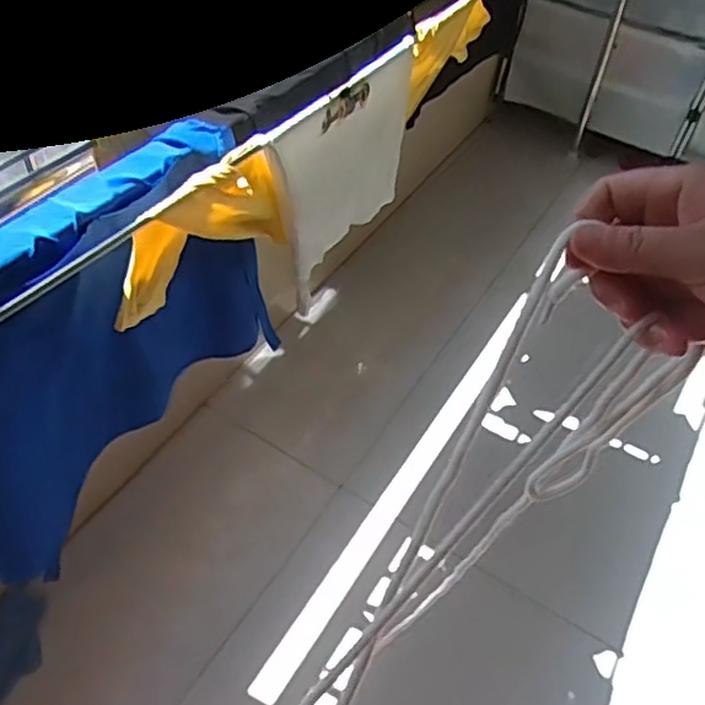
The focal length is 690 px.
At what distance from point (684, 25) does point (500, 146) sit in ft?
2.03

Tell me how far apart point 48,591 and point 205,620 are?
0.29m

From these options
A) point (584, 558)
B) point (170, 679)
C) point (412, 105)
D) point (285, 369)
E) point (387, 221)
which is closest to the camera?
point (412, 105)

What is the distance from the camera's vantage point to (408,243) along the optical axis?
1.97m

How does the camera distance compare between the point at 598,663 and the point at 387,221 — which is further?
the point at 387,221

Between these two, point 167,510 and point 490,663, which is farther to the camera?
point 167,510

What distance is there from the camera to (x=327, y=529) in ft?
4.79

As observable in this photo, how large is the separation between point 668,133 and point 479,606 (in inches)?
64.85

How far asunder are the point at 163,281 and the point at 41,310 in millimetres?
138

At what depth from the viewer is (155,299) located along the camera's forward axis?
80.9 centimetres

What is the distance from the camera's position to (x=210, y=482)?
151.9 cm

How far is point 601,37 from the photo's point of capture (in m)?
2.07

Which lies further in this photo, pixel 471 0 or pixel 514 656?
pixel 514 656

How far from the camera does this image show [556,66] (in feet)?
7.15

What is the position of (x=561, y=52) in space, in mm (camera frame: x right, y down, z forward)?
(652, -935, 2145)

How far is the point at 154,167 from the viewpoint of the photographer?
0.80 meters

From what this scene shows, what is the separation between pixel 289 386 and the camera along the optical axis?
1708mm

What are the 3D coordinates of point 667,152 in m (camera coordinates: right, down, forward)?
(1.006, -0.637, 2.201)

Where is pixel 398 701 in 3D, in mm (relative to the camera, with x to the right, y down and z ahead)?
(83, 628, 1239)

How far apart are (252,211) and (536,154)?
1.67 metres

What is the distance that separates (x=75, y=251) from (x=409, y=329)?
4.204 feet

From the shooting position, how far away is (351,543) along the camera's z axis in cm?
143.0

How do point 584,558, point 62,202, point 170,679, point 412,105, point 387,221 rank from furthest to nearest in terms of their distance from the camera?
point 387,221 > point 584,558 > point 170,679 > point 412,105 > point 62,202
